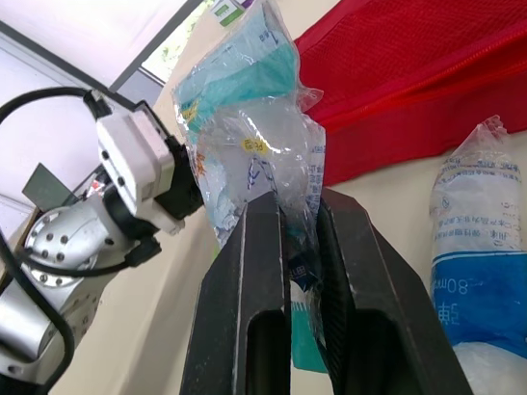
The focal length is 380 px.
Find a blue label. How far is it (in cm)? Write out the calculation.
Pixel: (485, 292)
Edge pixels: (487, 252), (487, 342)
Span in pixels = 342 − 252 = 90 px
Real span ≈ 3.1 cm
Distance from the camera = focal length × real span / span in pixels = 380 × 3.1 / 90 = 13.1 cm
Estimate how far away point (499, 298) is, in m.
0.127
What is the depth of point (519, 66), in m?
0.170
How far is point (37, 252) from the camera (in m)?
0.244
